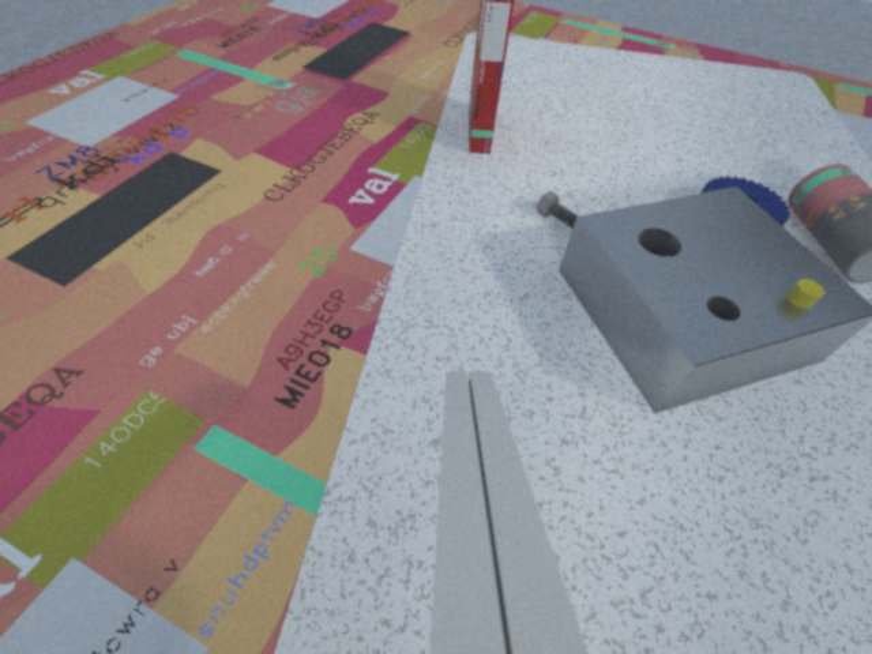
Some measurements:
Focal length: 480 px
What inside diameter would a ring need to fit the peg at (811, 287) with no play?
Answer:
Approximately 1 centimetre.
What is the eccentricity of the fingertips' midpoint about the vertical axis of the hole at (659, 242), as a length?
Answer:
Approximately 13 centimetres.
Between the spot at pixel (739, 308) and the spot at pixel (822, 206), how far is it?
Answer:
Approximately 13 centimetres.
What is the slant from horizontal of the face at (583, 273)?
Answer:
Approximately 90°.
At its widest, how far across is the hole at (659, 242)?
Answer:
Approximately 2 centimetres.
